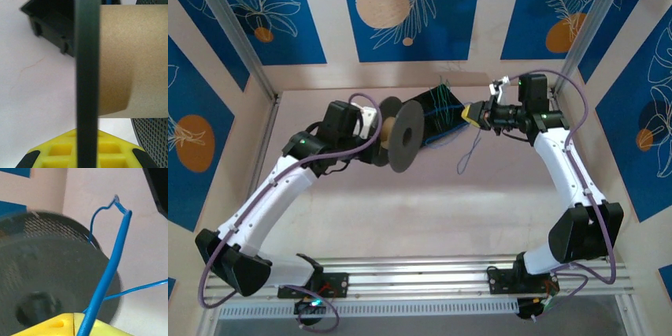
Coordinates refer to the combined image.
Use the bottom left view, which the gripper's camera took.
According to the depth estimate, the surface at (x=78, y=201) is 72.0 cm from the camera.
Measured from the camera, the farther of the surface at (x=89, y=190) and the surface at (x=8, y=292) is the surface at (x=89, y=190).
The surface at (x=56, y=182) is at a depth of 86.5 cm.
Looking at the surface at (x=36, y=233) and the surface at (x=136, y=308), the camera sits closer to the surface at (x=36, y=233).
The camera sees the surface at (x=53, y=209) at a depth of 87.0 cm.
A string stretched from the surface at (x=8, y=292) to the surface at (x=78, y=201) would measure 55.6 cm.
